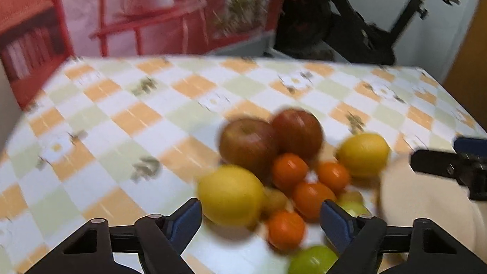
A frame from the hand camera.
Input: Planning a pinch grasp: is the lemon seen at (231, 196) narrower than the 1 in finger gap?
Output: No.
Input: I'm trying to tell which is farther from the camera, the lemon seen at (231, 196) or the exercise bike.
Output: The exercise bike.
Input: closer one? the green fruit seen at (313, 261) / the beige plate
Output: The green fruit.
